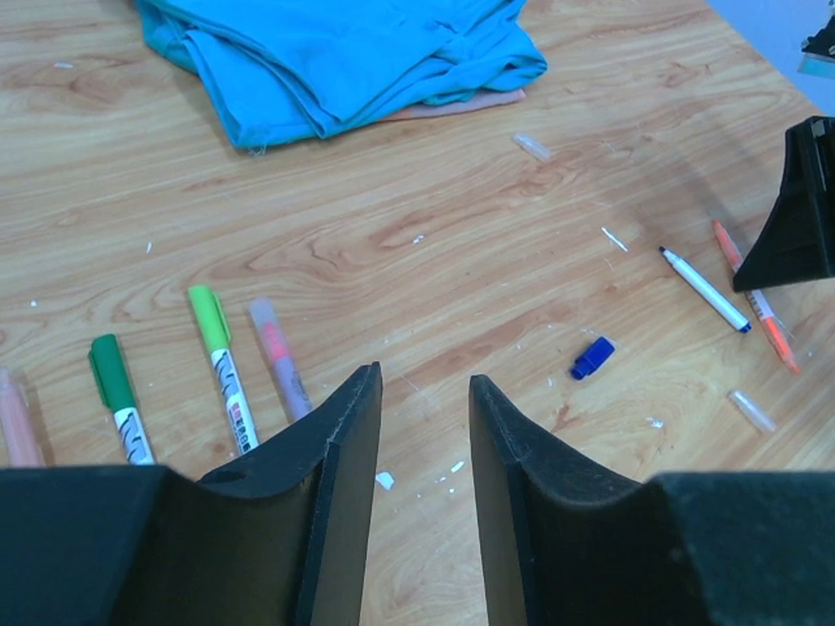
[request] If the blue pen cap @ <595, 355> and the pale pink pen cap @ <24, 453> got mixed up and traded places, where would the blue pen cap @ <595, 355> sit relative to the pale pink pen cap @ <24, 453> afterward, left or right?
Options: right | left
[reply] left
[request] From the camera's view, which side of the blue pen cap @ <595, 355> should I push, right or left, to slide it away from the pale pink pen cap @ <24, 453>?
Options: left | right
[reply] left
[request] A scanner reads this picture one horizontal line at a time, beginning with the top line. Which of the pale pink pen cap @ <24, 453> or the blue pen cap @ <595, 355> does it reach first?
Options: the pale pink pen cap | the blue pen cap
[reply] the blue pen cap
